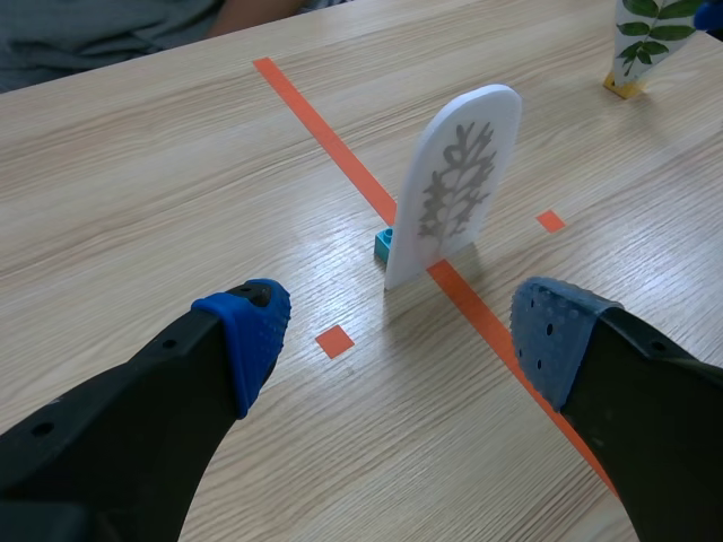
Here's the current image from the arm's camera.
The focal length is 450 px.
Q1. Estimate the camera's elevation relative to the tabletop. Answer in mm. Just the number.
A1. 291

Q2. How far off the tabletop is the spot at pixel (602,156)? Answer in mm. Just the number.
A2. 0

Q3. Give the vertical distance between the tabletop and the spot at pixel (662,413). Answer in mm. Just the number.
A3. 210

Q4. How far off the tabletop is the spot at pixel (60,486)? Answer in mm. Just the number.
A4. 221

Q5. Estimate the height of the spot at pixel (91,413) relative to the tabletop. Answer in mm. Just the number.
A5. 220

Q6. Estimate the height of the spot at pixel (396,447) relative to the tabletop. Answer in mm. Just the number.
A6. 0

